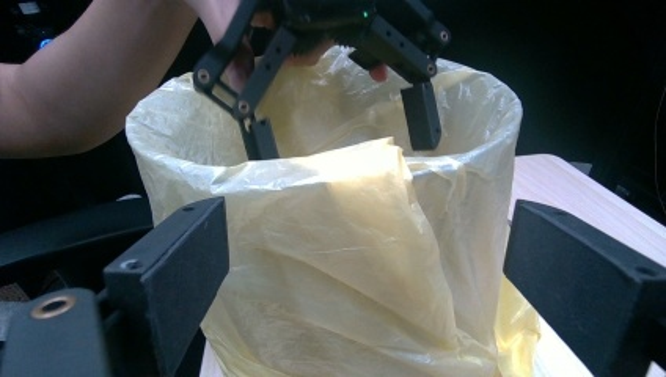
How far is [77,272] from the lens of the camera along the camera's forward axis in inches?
17.48

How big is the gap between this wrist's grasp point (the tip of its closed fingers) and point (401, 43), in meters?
0.127

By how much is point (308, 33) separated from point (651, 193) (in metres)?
1.799

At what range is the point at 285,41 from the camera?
0.176 metres

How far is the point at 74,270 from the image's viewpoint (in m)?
0.441

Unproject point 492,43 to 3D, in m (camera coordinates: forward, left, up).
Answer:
(1.182, -0.557, 0.506)

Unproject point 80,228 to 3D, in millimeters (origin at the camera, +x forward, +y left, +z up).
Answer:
(434, 322, -51)

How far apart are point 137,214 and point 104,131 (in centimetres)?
13.5

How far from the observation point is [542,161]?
631 millimetres

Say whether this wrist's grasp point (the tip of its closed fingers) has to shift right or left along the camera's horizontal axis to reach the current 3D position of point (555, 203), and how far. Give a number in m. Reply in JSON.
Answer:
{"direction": "right", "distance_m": 0.332}

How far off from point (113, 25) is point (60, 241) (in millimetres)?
286

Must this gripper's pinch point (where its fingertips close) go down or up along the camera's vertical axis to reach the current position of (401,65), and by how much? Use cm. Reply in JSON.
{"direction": "up", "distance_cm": 8.0}

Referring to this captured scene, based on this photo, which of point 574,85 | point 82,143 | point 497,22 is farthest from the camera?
point 574,85

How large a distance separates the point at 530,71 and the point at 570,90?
0.759 feet

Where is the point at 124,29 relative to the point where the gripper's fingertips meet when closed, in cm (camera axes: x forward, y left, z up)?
(16.9, 18.1, 13.9)

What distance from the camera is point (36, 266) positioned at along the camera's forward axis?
1.336 ft

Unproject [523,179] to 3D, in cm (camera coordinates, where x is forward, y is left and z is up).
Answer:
(57.8, -32.5, 1.5)

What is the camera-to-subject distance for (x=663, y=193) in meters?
1.365

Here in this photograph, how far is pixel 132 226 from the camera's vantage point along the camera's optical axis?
43.8 centimetres

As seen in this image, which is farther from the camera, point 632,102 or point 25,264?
point 632,102

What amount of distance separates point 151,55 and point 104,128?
11.5 centimetres

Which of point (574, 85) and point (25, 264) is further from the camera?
point (574, 85)

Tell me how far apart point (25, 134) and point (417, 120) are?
1.326 feet

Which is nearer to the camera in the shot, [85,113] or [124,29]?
[124,29]

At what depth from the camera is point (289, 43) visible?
177mm

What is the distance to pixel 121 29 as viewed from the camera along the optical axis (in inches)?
11.08

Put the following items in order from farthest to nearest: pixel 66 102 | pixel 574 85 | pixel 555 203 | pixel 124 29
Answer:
pixel 574 85 → pixel 555 203 → pixel 66 102 → pixel 124 29
